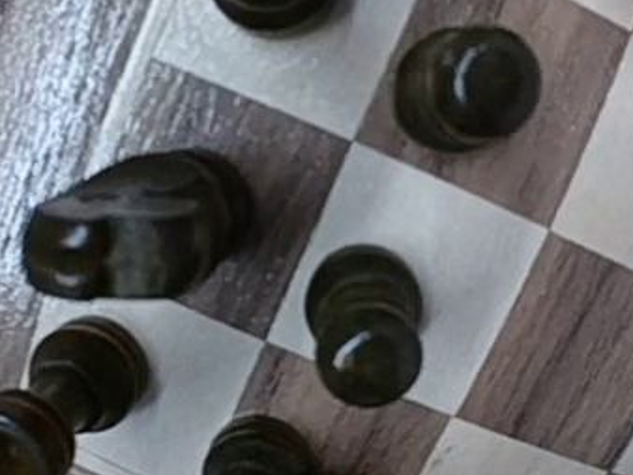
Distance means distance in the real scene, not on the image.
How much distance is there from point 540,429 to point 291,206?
5.0 cm

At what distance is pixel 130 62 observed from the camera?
82 mm

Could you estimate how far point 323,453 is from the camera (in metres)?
0.092

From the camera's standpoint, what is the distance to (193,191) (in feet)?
0.202

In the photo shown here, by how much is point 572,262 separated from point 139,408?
0.067 m

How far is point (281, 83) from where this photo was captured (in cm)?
8.2

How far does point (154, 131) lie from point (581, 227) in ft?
0.199

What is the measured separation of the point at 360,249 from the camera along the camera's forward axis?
8.4 cm

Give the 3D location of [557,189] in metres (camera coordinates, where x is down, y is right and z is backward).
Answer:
(-0.006, 0.033, -0.083)

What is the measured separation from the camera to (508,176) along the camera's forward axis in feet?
0.272

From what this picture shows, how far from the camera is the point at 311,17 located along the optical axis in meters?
0.080

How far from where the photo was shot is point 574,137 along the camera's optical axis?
8.1 centimetres

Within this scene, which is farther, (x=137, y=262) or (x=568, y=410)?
(x=568, y=410)

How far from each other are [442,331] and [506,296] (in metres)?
0.010

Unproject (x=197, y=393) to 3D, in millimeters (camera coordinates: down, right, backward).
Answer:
(23, -18, -91)

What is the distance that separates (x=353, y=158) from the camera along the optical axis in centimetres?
8.4

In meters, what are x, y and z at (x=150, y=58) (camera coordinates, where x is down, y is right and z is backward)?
(-0.024, -0.023, -0.082)

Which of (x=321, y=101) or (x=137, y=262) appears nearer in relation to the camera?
(x=137, y=262)
